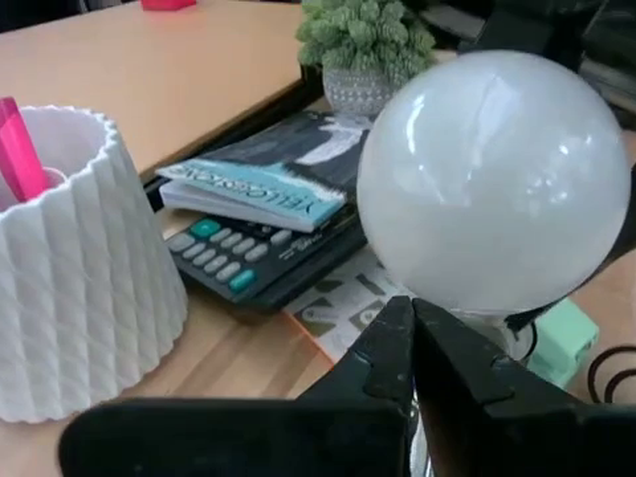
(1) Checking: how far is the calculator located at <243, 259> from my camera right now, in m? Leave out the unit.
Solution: 0.279
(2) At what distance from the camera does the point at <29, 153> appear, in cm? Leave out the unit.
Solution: 22.6
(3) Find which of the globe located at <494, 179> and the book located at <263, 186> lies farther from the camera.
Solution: book
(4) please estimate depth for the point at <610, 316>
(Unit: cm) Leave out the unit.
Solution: 24.4
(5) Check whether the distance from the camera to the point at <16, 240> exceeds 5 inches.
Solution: yes
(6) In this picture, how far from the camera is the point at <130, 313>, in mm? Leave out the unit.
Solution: 221
